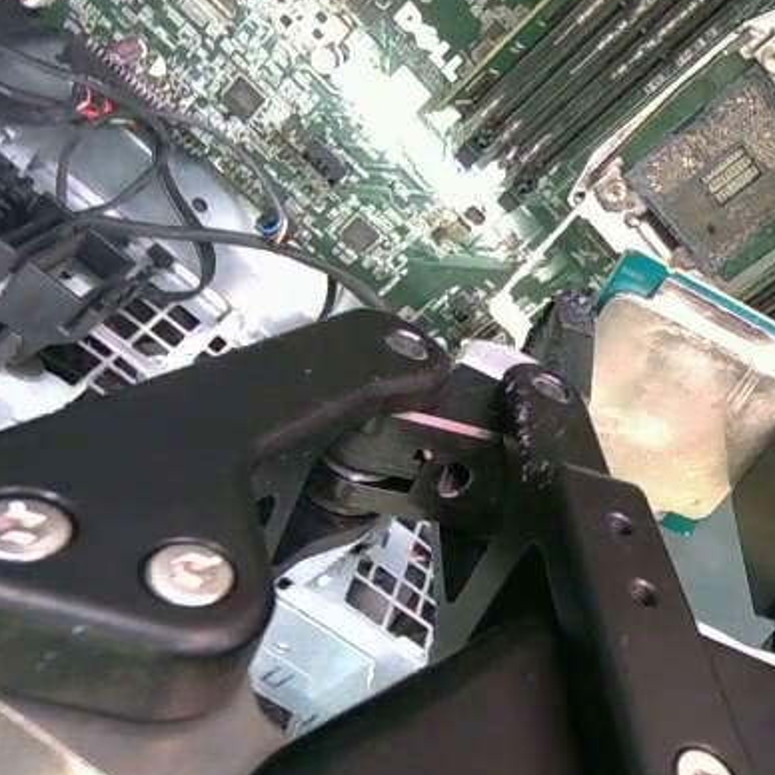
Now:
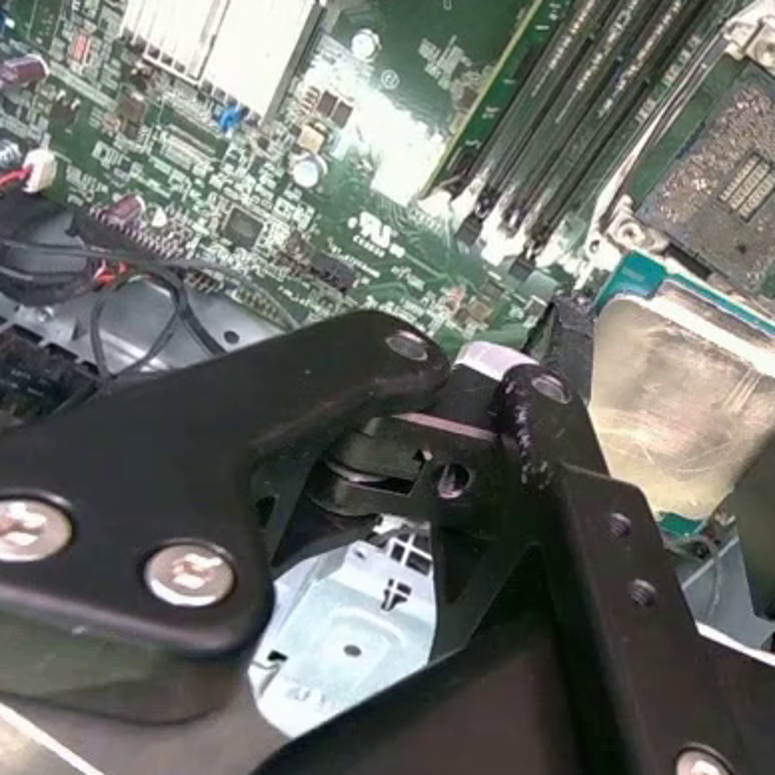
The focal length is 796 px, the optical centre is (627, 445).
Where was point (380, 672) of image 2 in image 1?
hidden
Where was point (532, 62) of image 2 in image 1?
[564, 13]
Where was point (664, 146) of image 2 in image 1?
[663, 120]
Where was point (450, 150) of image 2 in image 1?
[473, 73]
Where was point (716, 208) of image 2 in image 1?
[696, 188]
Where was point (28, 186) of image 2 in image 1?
[28, 0]
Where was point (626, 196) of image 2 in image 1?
[619, 158]
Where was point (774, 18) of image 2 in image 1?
out of view
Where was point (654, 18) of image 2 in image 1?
[681, 3]
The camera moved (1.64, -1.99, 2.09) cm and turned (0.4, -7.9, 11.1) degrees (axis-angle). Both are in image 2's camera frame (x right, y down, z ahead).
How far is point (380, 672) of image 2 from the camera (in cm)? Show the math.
Match in image 1: hidden, so can't triangulate
Depth ≈ 27.8 cm
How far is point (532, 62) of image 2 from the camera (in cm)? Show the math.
Match in image 1: (564, 13)
Lens distortion: small
With the camera's turn undone = (564, 13) rotated by (-0.4, 7.9, -11.1) degrees = (593, 33)
Disparity in x = 593 − 532 = 61 px
Pixels from centre = 593 − 627 = -34 px
Depth = (focal length × move right − pixels from centre × move ahead) ÷ disparity = (796 × 1.64 − (-34) × 2.09) ÷ 61 = (1305.44 − (-71.06)) ÷ 61 = 1376.5 ÷ 61 = 22.6 cm
